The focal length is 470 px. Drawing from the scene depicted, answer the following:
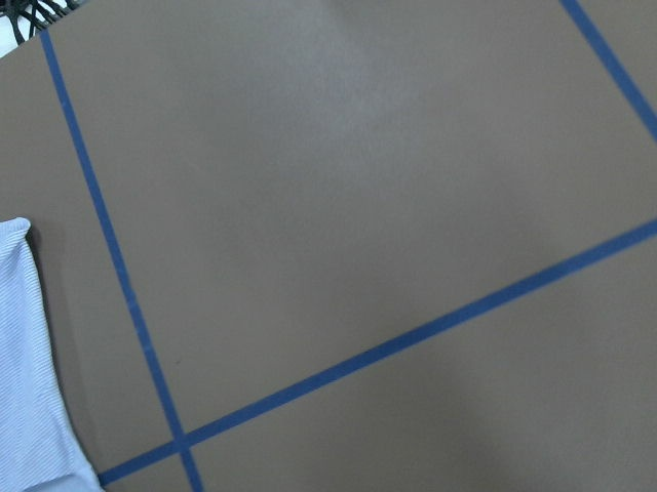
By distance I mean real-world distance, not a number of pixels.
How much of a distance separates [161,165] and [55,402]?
0.212 metres

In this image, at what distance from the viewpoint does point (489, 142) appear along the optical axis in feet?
1.120

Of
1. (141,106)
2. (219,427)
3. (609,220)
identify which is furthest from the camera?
(141,106)

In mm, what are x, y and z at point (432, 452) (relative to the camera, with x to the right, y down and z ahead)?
(70, 141, 322)

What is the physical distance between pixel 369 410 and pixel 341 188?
164 mm

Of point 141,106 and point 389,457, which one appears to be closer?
point 389,457

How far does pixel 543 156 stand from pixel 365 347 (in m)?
0.184

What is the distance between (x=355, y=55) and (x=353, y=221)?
0.438ft

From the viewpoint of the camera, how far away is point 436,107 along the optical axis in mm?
354

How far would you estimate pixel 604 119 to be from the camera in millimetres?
326

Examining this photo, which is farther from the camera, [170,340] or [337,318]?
[170,340]

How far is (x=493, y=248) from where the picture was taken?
0.331 m

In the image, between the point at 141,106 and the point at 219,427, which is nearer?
the point at 219,427

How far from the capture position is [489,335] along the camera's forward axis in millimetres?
324

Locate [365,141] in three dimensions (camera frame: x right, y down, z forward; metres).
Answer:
(0.028, -0.079, 0.363)

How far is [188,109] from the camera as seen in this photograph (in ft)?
1.321

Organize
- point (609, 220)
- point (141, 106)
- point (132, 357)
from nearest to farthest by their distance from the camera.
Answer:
1. point (609, 220)
2. point (132, 357)
3. point (141, 106)

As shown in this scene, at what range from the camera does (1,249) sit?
16.35 inches

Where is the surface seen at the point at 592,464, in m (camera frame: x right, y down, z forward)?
(0.166, 0.140, 0.299)

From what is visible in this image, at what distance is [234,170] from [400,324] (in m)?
0.179

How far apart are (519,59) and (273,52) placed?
0.629 ft

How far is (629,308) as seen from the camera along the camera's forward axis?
0.306 metres

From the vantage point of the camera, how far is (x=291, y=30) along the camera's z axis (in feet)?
1.281
